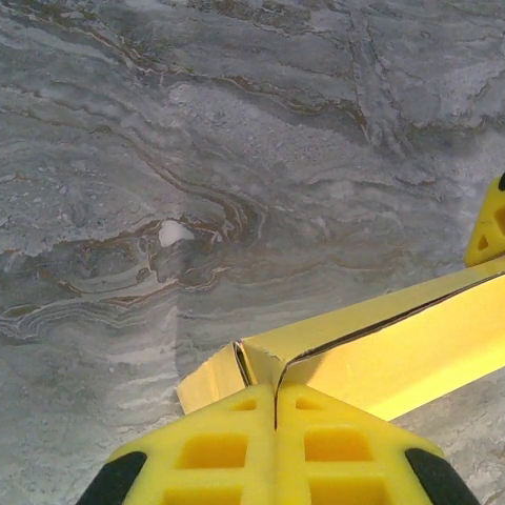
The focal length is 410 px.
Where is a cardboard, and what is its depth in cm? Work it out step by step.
Pixel: (385, 355)
Endpoints: (382, 297), (417, 406)
Span in the image = √((417 - 382)² + (406 - 297)²) = 114 px
Actual span ≈ 3.0 cm
Depth = focal length · actual span / span in the image = 410 · 3.0 / 114 = 10.8 cm
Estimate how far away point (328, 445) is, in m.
0.07
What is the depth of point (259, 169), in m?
0.30
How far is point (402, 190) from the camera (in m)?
0.34
